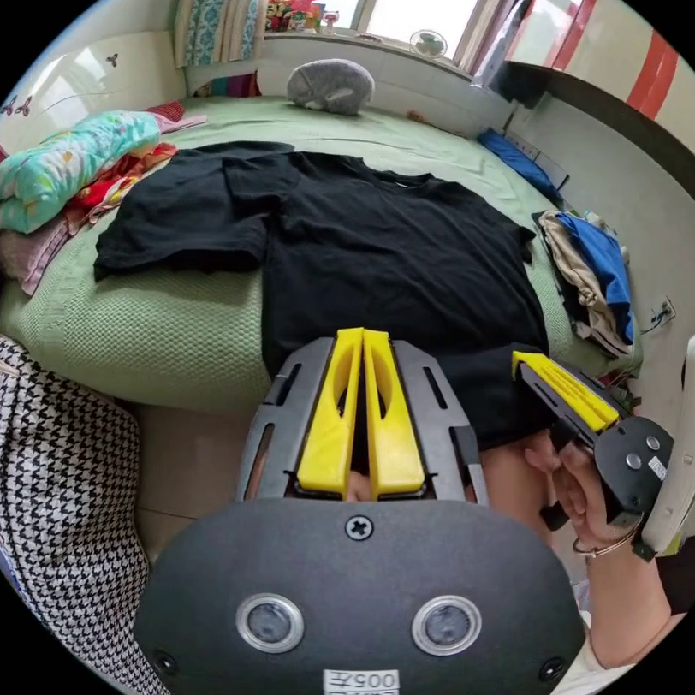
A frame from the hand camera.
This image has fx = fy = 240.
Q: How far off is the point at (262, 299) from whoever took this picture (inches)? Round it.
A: Depth: 12 in.
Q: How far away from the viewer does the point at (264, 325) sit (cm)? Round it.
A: 29 cm.
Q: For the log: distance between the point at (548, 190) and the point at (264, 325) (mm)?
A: Roughly 1597 mm in a straight line.
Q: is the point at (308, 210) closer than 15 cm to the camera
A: No.
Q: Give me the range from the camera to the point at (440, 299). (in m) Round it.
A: Roughly 0.34 m from the viewpoint.
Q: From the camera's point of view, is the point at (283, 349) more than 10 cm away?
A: Yes.
